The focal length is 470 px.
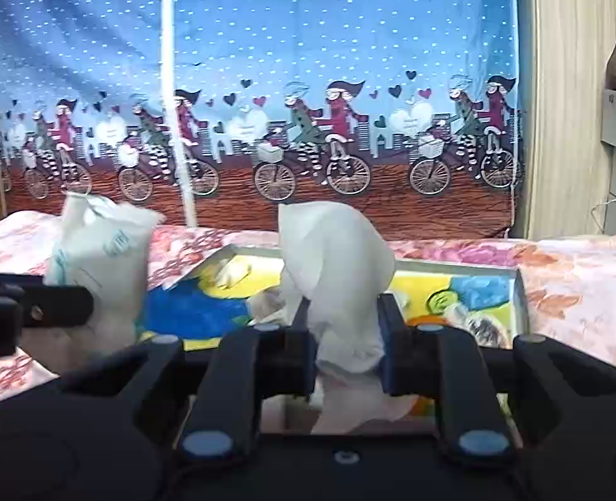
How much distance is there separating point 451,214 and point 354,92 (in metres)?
0.377

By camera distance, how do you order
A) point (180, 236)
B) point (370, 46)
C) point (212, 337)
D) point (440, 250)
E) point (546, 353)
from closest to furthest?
point (546, 353)
point (212, 337)
point (440, 250)
point (180, 236)
point (370, 46)

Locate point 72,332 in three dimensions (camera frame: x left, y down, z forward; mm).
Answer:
(110, 40, 194)

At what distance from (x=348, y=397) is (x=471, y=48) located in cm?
100.4

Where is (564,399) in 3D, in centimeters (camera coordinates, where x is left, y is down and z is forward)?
(-4.0, 2.5, 6.3)

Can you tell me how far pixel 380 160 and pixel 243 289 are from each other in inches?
24.13

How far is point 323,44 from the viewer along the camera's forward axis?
0.948 m

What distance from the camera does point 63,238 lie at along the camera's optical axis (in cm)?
19.9

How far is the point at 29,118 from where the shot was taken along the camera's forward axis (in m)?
1.115

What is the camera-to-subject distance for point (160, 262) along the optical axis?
0.612m

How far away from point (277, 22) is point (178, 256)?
609mm

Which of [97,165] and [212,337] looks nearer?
[212,337]

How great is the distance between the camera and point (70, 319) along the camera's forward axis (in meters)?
0.187

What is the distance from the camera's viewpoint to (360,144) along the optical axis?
3.366 ft

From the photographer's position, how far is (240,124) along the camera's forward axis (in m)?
1.028

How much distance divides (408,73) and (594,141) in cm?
49.4

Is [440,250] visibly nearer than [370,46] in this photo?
Yes

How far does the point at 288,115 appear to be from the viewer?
1011 millimetres

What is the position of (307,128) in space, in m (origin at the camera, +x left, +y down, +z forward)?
(0.003, -0.274, 1.020)

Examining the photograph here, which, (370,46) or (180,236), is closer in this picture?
(180,236)

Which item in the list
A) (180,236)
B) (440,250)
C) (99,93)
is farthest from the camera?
(99,93)

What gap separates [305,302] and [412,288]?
0.373 metres

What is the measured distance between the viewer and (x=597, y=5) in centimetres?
81.7
